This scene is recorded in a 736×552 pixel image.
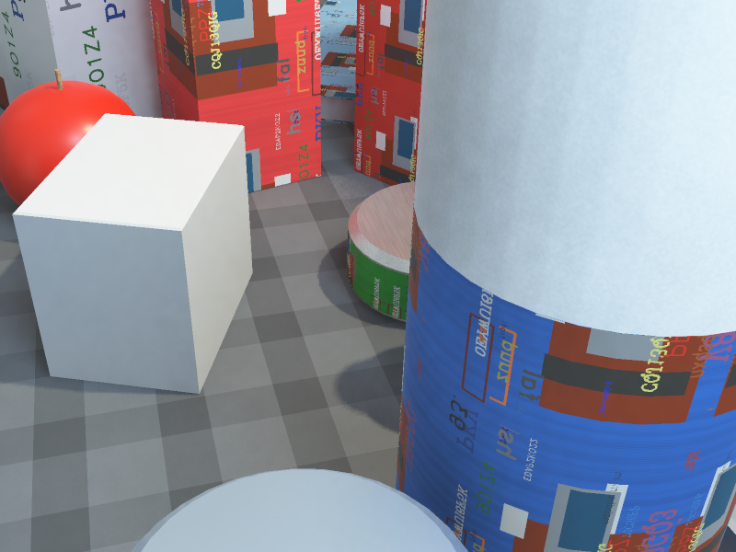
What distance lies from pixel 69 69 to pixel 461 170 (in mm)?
409

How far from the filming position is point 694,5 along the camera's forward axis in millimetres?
128

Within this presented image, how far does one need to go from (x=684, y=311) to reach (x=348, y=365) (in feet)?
0.80

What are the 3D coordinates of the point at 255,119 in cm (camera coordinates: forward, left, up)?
(48.8, 6.2, 8.6)

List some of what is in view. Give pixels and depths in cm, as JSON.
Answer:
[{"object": "box", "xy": [139, 251], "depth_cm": 33.4}]

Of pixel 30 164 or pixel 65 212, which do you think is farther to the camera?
pixel 30 164

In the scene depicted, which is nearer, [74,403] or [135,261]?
[135,261]

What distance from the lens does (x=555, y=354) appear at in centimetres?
16.9

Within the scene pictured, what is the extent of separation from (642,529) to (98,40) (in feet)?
1.43

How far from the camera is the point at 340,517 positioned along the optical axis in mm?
182

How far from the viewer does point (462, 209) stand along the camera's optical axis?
0.17 metres

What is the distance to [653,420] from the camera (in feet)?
0.57

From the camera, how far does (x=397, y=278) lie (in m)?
0.40

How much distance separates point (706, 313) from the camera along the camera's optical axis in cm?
15.9

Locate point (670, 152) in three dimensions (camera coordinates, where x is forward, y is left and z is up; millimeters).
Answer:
(141, -48, 20)

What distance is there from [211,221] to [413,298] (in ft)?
0.59

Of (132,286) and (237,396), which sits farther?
(237,396)

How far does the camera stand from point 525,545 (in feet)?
0.66
